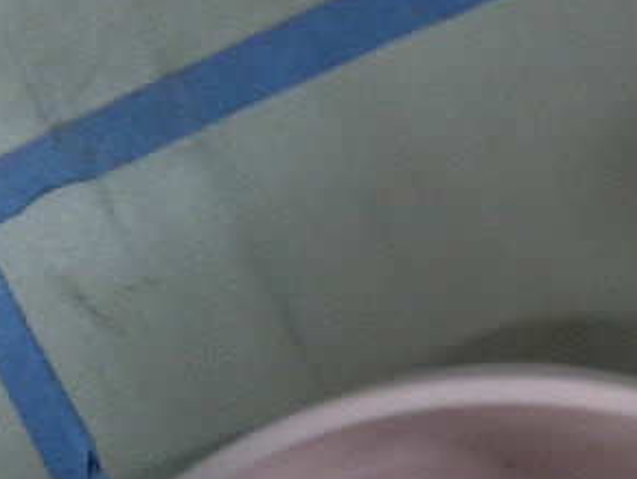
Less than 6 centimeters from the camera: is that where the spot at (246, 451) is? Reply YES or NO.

NO

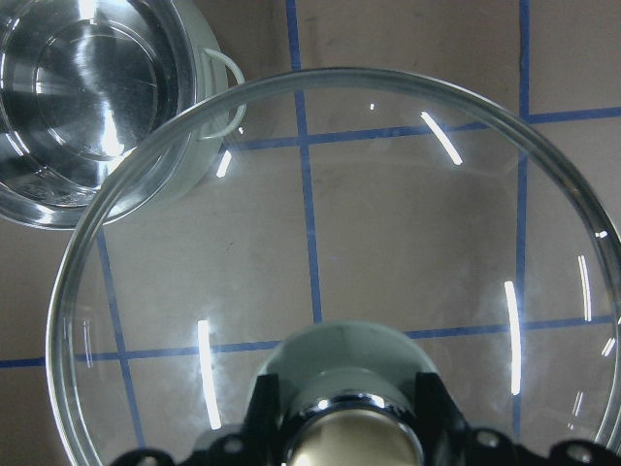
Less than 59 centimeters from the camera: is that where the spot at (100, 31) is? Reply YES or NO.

YES

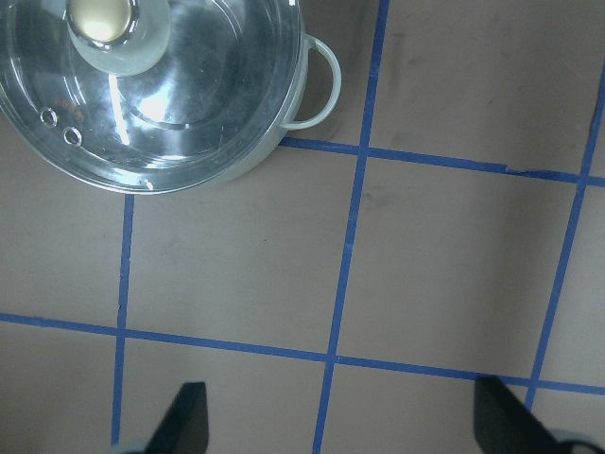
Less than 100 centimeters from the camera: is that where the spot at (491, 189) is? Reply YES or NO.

YES

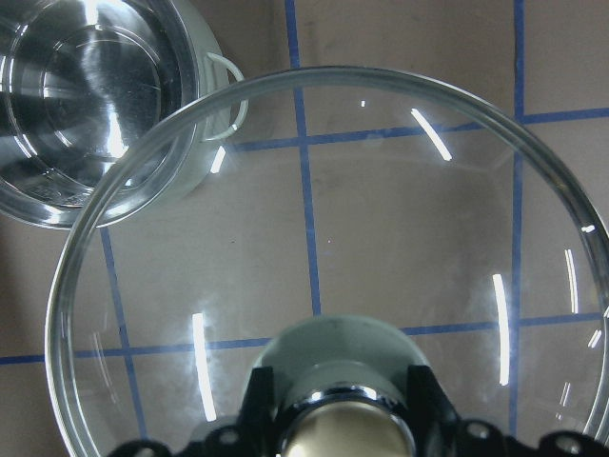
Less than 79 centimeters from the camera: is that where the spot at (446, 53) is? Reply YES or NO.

YES

